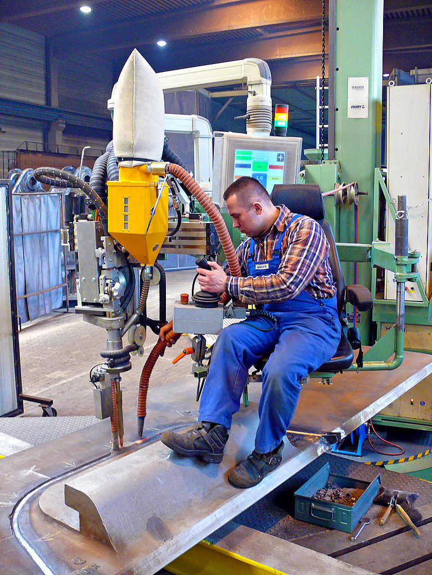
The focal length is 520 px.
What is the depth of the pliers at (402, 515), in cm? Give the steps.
Opposite edges: (395, 492), (419, 536)
True span across the line of sight ≈ 25.1 cm
Span in the image = √((419 - 395)² + (536 - 492)²) = 50 px
Distance = focal length × true span / span in the image = 520 × 25.1 / 50 = 261.0 cm
